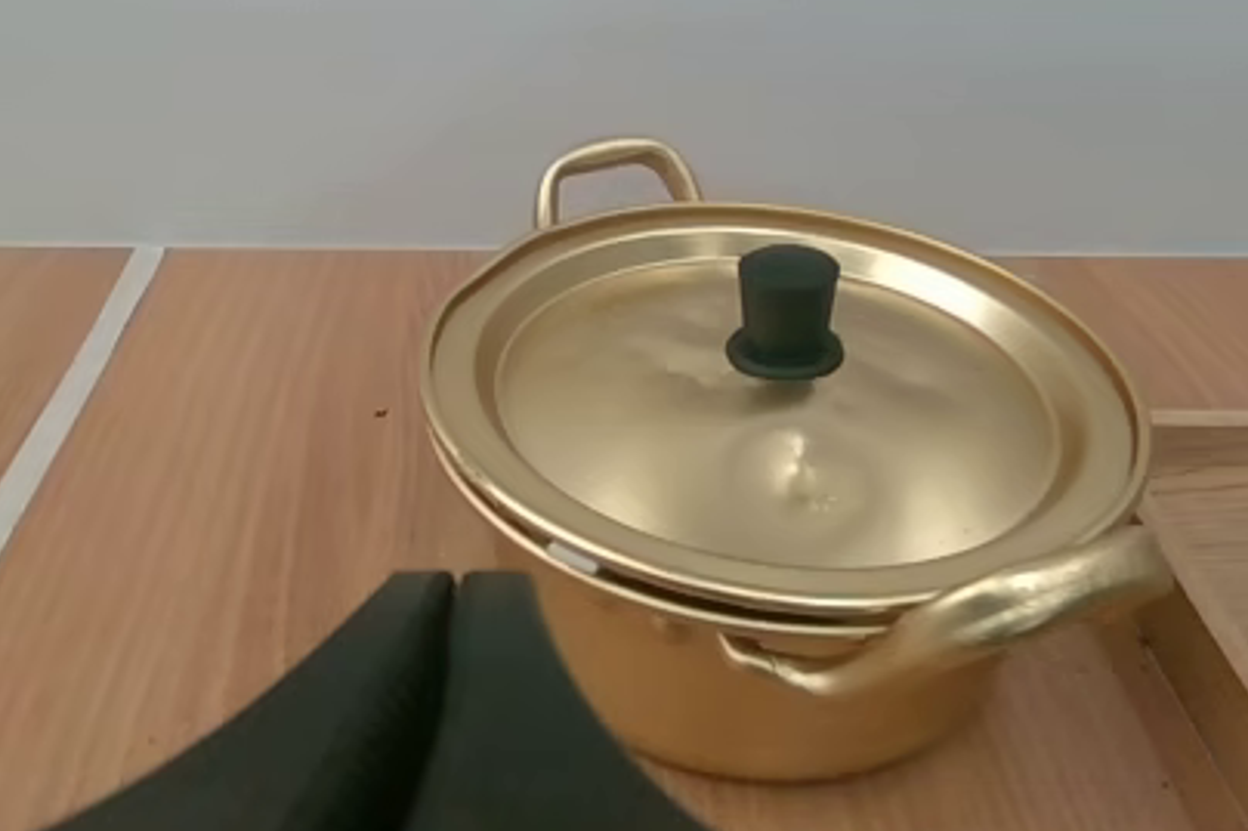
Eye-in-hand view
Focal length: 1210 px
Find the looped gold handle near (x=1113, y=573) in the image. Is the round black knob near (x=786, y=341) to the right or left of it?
Left.
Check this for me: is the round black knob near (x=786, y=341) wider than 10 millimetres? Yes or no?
Yes.
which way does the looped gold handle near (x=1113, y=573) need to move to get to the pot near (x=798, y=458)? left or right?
Left.
